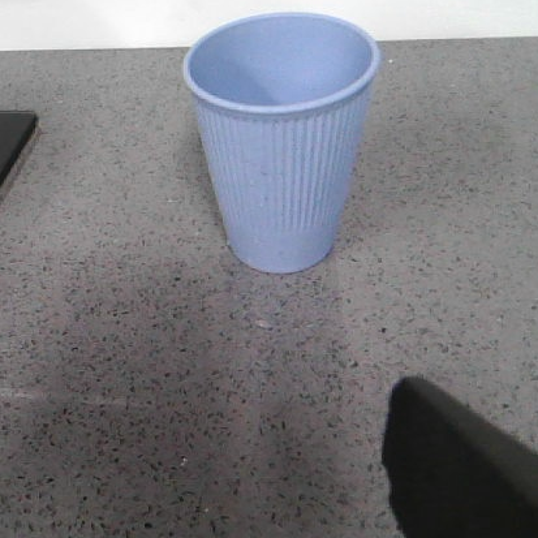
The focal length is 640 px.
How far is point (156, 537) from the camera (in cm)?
24.2
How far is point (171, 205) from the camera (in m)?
0.380
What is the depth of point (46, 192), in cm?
40.6
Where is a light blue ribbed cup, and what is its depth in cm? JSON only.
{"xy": [279, 81], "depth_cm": 31.5}
